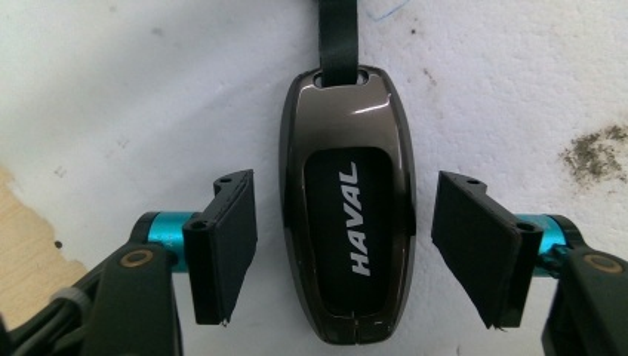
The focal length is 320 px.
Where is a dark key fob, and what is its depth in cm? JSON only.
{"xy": [345, 159], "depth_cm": 9.6}
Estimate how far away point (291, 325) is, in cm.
12.2
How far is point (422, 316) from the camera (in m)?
0.120
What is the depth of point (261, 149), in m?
0.112
